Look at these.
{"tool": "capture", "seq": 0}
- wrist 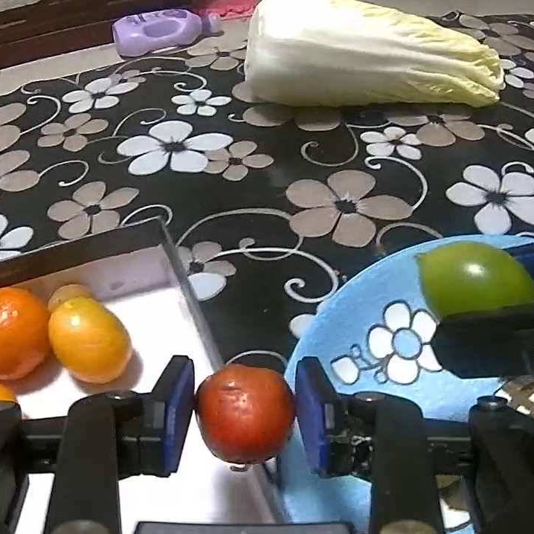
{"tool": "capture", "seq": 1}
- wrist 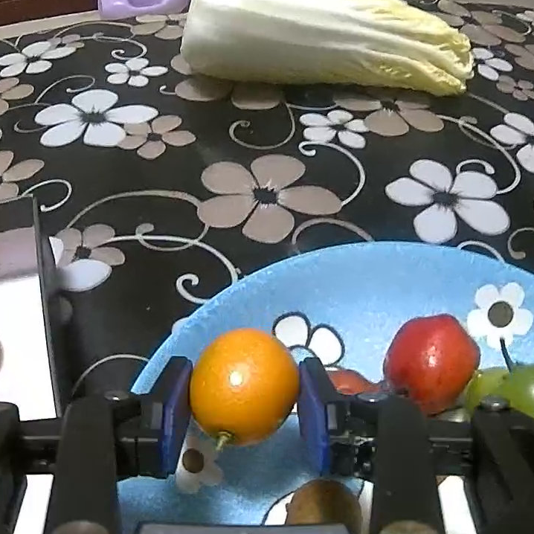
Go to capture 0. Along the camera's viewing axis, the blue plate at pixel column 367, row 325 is 237 mm out.
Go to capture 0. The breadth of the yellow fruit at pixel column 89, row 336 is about 40 mm.
